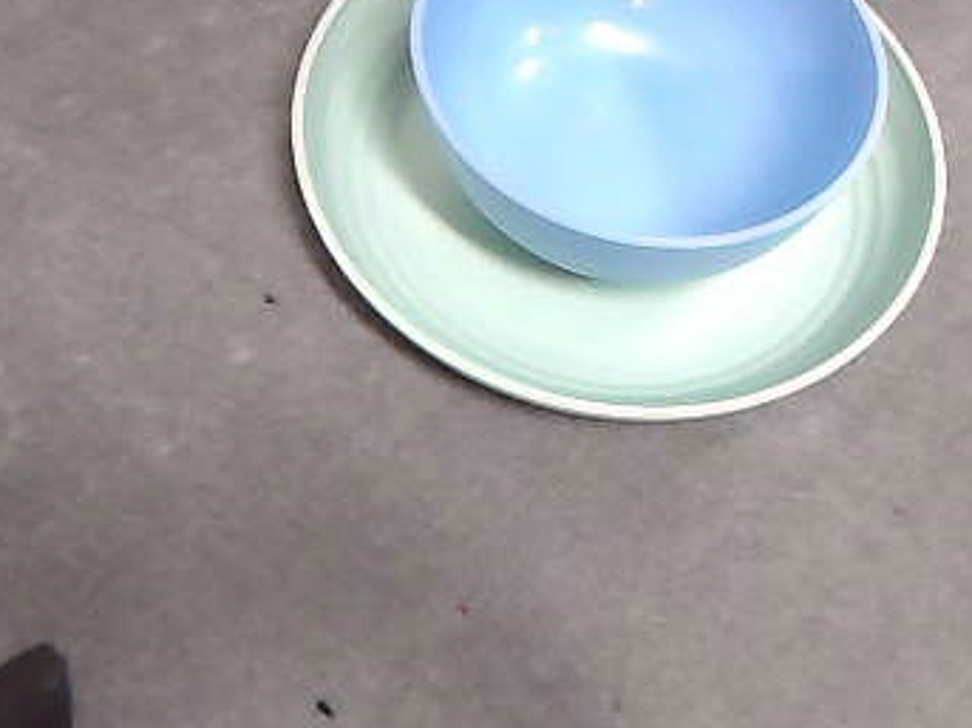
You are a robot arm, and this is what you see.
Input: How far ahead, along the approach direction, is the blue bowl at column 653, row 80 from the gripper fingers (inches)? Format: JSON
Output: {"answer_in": 12.9}
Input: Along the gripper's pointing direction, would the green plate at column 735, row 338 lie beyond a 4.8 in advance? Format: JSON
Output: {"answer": true}
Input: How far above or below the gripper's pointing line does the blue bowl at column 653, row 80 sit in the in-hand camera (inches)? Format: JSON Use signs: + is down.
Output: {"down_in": -0.4}
